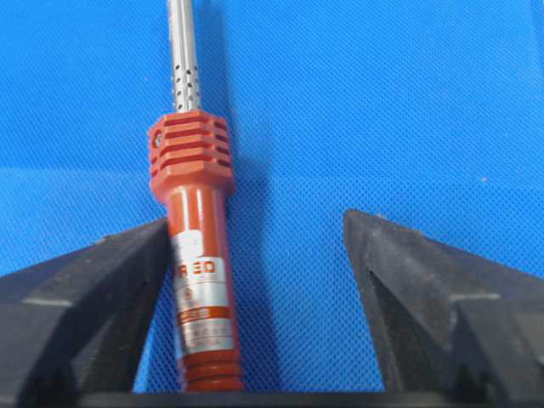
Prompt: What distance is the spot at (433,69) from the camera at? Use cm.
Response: 16.1 cm

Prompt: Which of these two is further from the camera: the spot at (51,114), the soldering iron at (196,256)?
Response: the spot at (51,114)

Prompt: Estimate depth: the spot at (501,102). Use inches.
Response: 6.0 in

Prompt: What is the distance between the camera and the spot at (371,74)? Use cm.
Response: 16.3 cm

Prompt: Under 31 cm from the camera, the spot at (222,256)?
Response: yes

